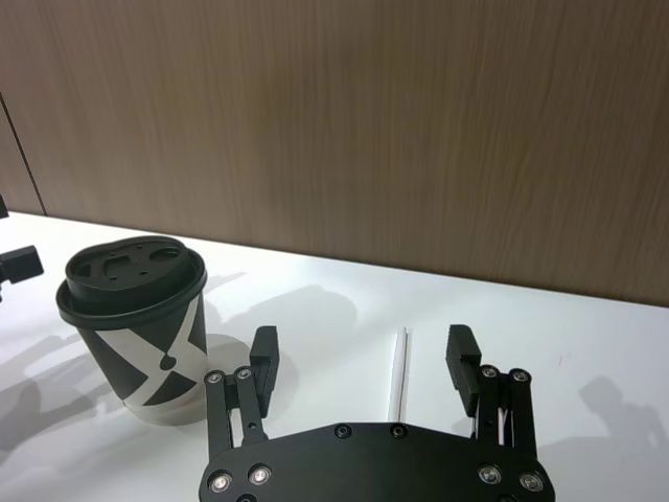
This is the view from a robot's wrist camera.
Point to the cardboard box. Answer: No cardboard box in this image.
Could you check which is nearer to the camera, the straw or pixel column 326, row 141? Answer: The straw.
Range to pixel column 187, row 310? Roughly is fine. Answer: 10 inches.
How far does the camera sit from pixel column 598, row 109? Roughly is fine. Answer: 13 inches.
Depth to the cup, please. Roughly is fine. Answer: 9 inches.
